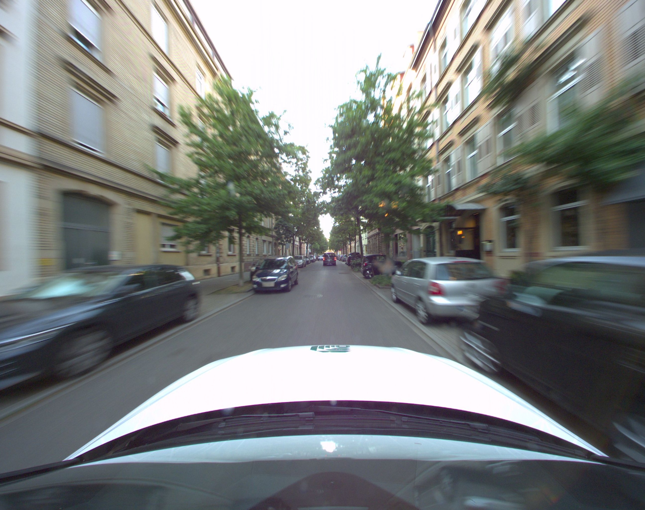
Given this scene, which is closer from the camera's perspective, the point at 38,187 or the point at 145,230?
the point at 38,187

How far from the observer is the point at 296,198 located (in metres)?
11.5

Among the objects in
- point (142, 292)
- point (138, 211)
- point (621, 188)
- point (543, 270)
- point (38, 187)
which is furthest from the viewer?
point (138, 211)

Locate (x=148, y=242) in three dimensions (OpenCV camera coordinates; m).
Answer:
(-8.35, -0.50, 11.29)

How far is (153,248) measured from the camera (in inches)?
449

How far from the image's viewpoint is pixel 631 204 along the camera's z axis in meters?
5.32

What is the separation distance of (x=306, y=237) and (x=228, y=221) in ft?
121

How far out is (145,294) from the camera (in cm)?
446

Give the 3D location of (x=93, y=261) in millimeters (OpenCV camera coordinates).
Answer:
(-8513, 295, 8811)

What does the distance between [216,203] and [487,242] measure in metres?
11.2

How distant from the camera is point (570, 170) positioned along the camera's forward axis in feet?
18.1

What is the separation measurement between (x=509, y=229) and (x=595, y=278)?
30.8ft

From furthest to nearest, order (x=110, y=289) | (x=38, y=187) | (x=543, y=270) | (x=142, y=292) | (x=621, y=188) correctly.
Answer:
(x=38, y=187) > (x=621, y=188) > (x=142, y=292) > (x=110, y=289) > (x=543, y=270)

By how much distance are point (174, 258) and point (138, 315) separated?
10.2m

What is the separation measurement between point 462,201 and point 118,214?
1505 cm

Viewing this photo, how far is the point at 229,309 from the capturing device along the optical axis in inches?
299

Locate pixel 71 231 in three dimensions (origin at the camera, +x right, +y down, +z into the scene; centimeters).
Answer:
(-851, -72, 804)

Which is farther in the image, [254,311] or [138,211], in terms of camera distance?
[138,211]

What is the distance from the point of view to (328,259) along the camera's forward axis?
3412cm

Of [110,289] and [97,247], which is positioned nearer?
[110,289]

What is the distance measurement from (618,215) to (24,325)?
1077 centimetres

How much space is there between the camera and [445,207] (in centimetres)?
1139

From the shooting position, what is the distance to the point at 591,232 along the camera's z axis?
19.6ft
